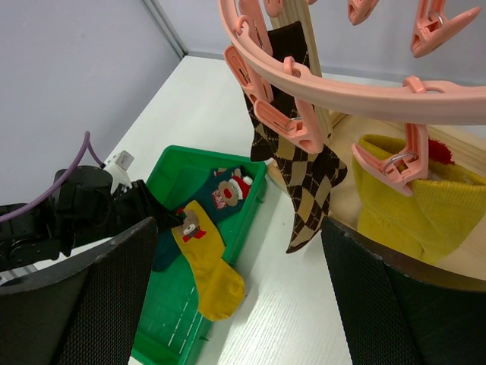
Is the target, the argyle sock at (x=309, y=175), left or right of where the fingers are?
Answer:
Right
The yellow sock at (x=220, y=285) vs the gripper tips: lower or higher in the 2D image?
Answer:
Lower
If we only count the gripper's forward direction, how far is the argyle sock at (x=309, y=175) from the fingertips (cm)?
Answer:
15.9cm
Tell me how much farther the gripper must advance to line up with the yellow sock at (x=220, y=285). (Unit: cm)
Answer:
9.4cm
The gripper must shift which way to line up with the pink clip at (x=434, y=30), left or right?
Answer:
Right
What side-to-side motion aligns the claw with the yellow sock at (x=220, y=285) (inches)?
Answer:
Left: 1.2in
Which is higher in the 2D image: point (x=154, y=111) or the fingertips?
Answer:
Point (x=154, y=111)
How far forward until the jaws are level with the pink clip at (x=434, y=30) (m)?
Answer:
0.099m
